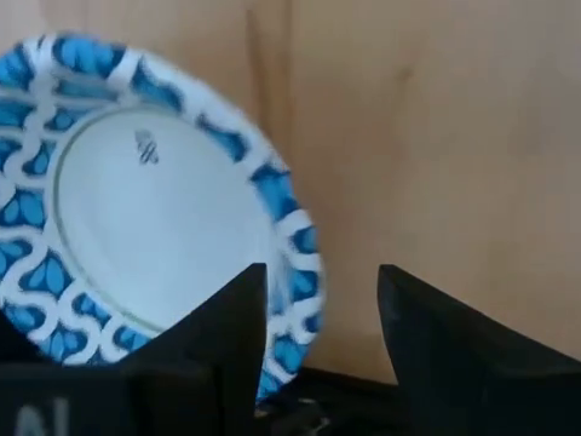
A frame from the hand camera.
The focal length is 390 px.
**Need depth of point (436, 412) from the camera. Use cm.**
The depth is 7.3 cm.

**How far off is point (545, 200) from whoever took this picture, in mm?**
That's 151 mm.

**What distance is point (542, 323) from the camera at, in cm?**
Point (542, 323) sits about 17.4 cm away.

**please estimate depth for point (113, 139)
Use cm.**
Roughly 19.2 cm.

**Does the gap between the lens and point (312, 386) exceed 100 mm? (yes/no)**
yes

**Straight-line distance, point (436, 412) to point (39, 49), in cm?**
Close to 15.3 cm.

